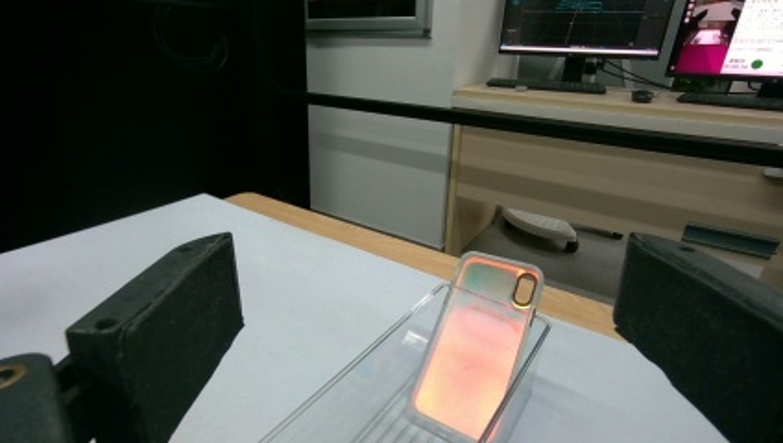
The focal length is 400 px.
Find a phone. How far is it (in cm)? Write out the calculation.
Position in the image: (477, 344)
Endpoints: (435, 332), (517, 360)
Size in pixels = sqrt((517 - 435)^2 + (360 - 332)^2) = 87 px
True size ≈ 6.9 cm
Depth = focal length * true size / size in pixels = 400 * 6.9 / 87 = 31.7 cm
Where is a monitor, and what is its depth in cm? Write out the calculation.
Position in the image: (577, 30)
Endpoints: (501, 40), (662, 40)
Size in pixels = 662 - 501 = 161 px
True size ≈ 58.6 cm
Depth = focal length * true size / size in pixels = 400 * 58.6 / 161 = 145.6 cm
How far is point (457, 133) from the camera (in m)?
1.535
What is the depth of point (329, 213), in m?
2.024
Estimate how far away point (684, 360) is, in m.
0.075
